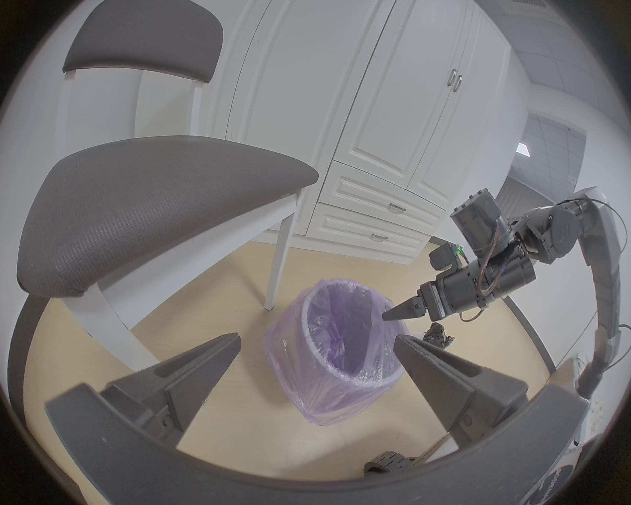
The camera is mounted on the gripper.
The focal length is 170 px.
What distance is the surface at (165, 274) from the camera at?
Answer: 4.1 in
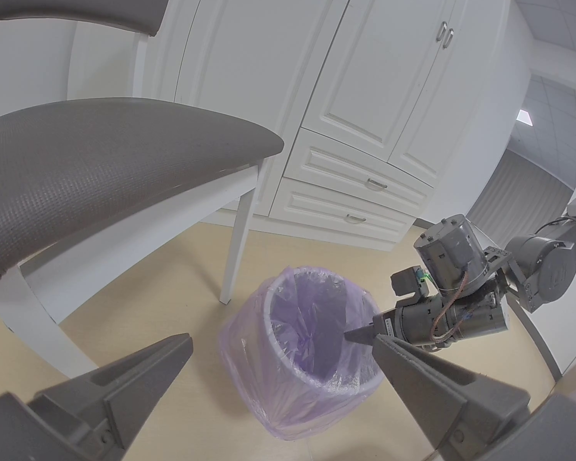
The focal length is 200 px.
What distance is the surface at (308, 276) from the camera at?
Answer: 14.4 in
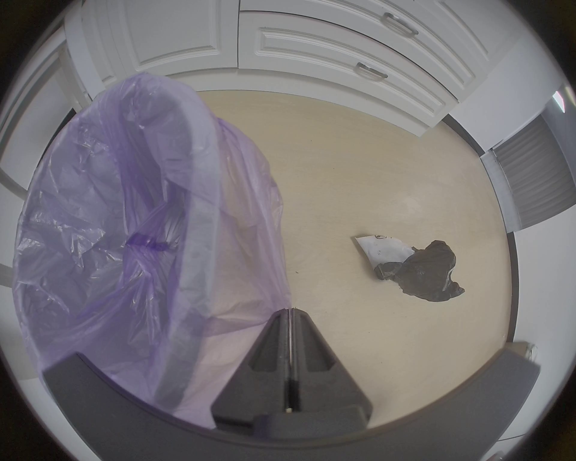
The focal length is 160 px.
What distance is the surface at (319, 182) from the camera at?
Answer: 13.5 in
